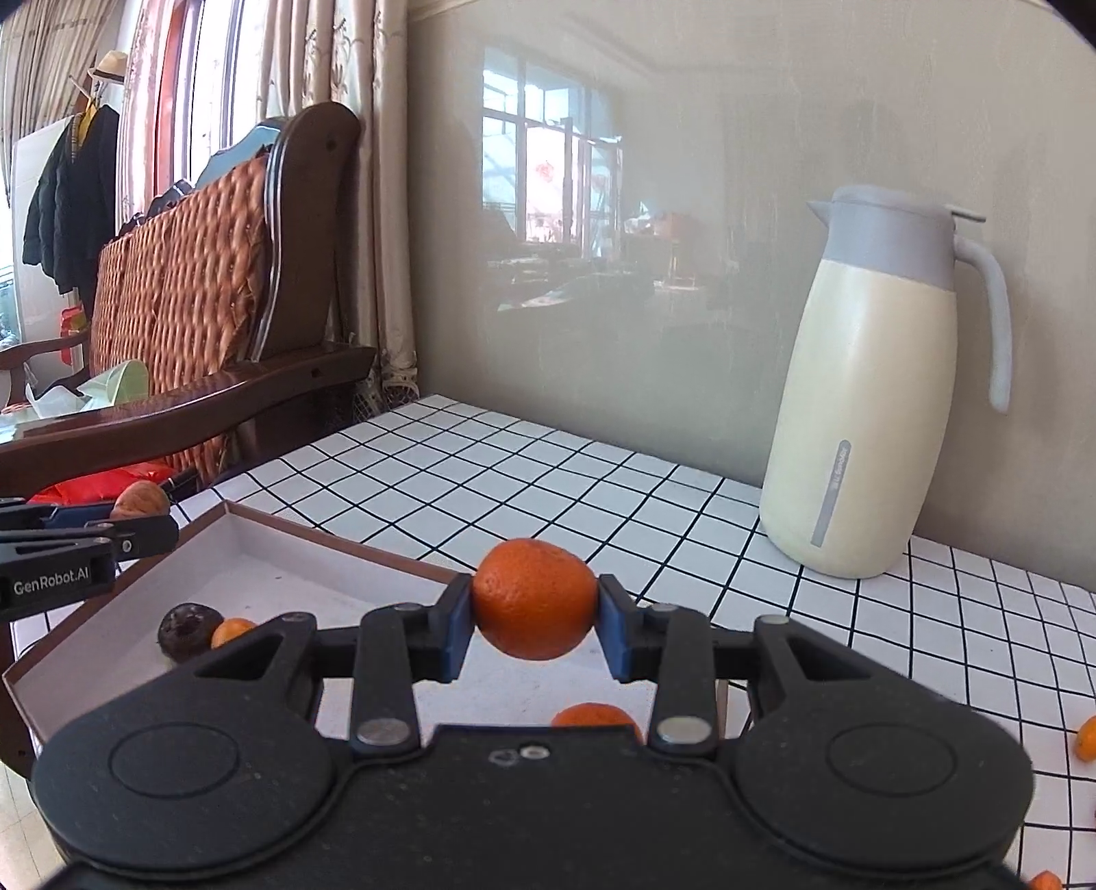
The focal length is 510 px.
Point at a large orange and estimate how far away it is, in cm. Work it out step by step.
Position in the image: (534, 594)
Edges: (471, 588), (595, 612)
Size in the image = sqrt((595 - 471)**2 + (612 - 588)**2) = 126 px
Real size ~ 3.2 cm
Distance = focal length * real size / size in the image = 510 * 3.2 / 126 = 13.0 cm
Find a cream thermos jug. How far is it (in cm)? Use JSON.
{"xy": [865, 406], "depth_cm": 27.4}
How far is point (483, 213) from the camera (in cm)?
55.5
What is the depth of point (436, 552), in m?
0.36
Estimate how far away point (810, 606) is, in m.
0.30
